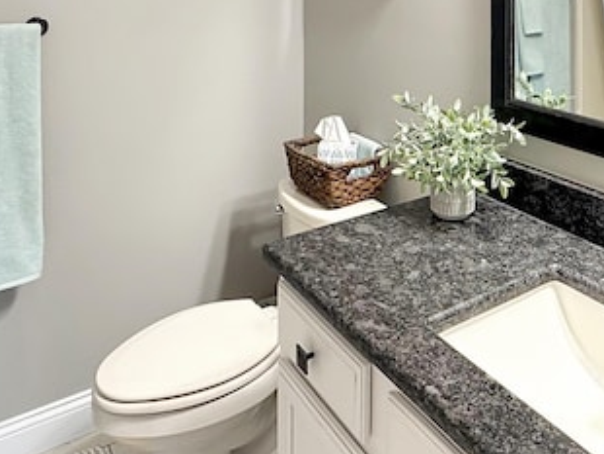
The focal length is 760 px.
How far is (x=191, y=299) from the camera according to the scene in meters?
2.49

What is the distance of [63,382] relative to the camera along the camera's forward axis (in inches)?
92.8

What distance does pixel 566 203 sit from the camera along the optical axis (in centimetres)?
138

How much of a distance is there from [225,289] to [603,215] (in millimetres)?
1494

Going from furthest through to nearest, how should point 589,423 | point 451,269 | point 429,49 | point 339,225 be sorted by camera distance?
point 429,49
point 339,225
point 451,269
point 589,423

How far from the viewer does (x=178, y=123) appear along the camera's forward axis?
7.69 feet

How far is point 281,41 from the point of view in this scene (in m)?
2.44

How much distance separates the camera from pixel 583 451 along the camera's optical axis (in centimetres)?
76

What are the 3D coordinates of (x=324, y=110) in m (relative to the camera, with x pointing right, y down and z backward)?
(0.08, -0.36, -2.38)

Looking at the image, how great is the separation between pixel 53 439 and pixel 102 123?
0.93 m

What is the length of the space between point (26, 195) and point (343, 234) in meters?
1.02

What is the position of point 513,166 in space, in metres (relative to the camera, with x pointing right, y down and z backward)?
(0.44, -0.13, -1.53)

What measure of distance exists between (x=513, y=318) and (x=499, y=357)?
0.24ft

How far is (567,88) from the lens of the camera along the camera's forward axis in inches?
54.1

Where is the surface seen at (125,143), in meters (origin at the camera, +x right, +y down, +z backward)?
(-0.49, -0.24, -2.29)

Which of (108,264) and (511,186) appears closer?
(511,186)

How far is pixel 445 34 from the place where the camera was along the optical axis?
176 centimetres

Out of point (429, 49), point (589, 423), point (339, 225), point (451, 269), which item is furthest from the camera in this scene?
point (429, 49)

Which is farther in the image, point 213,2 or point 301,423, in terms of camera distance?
point 213,2

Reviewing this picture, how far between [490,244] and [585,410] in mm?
378

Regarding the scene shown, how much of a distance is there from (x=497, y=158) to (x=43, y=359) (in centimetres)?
150

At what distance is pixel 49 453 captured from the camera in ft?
7.68

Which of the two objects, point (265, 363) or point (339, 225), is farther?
point (265, 363)
